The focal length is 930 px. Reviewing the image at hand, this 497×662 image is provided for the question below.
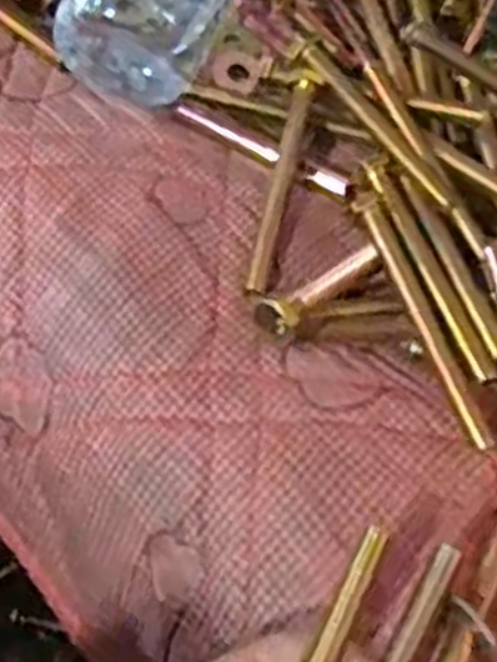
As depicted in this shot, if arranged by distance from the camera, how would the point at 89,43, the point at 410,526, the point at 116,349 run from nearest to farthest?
the point at 410,526, the point at 116,349, the point at 89,43

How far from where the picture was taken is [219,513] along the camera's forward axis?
321 millimetres

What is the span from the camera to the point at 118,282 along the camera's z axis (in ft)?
1.15

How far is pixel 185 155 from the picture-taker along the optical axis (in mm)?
389

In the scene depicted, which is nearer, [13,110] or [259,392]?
[259,392]

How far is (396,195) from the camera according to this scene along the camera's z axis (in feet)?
1.21

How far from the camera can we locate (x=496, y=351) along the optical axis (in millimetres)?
332

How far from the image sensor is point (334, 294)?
0.34 meters

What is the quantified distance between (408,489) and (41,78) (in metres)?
0.24

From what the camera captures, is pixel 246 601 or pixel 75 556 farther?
pixel 75 556

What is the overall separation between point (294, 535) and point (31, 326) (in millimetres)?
132

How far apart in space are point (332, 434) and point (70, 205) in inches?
5.46

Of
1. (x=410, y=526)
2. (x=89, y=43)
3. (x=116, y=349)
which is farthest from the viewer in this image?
(x=89, y=43)

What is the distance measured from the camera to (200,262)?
35.9cm

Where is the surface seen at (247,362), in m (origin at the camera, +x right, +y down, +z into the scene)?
(0.000, 0.011, 0.340)

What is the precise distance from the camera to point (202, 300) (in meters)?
0.35

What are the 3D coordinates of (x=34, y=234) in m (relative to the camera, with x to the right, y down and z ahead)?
(-0.086, -0.039, 0.367)

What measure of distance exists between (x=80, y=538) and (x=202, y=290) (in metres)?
0.10

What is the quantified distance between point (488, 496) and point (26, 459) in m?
0.17

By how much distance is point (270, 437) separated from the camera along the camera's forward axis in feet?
1.07

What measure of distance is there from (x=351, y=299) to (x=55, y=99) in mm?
157

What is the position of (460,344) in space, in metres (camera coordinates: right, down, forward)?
(0.075, 0.004, 0.333)

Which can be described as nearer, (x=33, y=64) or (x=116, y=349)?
(x=116, y=349)
